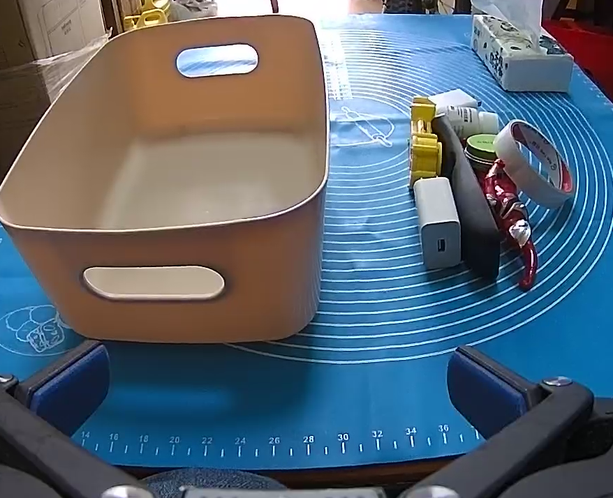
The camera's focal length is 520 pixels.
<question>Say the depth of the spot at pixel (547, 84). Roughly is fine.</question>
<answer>54 centimetres</answer>
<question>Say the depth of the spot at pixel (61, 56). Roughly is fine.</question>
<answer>102 centimetres</answer>
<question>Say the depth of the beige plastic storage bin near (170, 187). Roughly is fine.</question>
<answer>45 centimetres</answer>
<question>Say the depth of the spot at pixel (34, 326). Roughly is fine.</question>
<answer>35 centimetres</answer>
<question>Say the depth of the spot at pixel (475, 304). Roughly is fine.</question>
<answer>34 centimetres</answer>
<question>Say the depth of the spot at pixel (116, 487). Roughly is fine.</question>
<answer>6 centimetres</answer>
